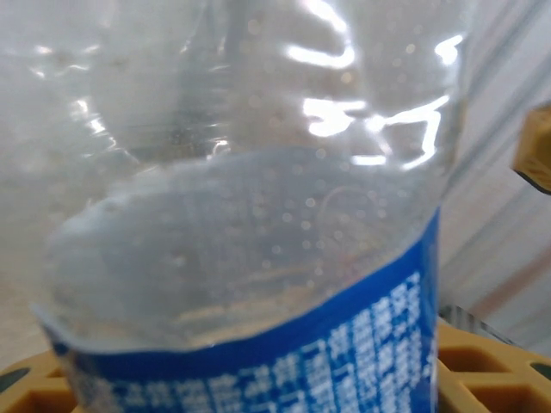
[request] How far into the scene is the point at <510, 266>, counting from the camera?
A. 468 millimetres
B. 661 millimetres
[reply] B
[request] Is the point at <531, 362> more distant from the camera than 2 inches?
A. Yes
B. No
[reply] A
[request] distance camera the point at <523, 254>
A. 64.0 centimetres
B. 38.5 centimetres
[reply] A
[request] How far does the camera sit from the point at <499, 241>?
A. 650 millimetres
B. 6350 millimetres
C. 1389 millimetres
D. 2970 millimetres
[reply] A
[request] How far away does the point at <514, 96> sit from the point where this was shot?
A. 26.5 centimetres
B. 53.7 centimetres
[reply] B
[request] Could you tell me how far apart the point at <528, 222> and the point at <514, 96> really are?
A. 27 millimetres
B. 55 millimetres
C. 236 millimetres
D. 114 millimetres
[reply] C
